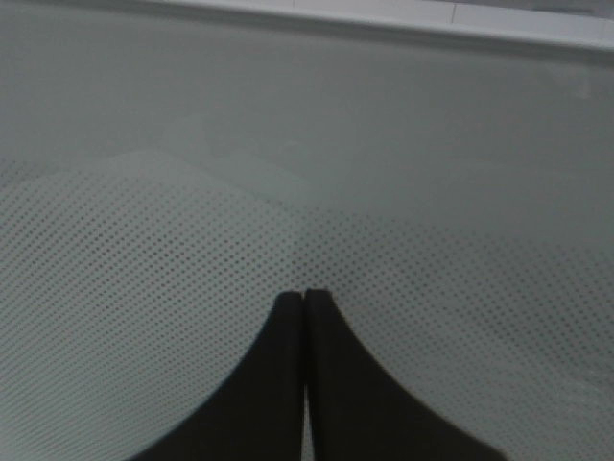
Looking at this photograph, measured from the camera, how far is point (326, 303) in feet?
0.355

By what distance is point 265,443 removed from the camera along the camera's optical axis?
0.201 ft

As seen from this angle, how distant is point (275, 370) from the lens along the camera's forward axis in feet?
0.270

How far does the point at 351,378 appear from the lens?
7.9 cm

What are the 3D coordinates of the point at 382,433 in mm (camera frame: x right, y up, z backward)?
(10, -29, -63)

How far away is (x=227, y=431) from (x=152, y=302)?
153 millimetres

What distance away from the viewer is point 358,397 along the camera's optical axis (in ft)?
0.240

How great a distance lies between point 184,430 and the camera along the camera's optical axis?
6.6cm

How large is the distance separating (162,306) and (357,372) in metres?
0.146

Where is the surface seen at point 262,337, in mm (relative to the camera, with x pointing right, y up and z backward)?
(-8, -25, -94)

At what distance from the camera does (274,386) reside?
0.077 meters

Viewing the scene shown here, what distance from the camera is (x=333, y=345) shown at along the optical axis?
90mm

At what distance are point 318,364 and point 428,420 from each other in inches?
0.93

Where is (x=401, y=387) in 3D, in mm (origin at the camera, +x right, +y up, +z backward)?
(15, -29, -76)

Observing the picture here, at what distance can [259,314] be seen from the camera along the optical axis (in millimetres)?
206
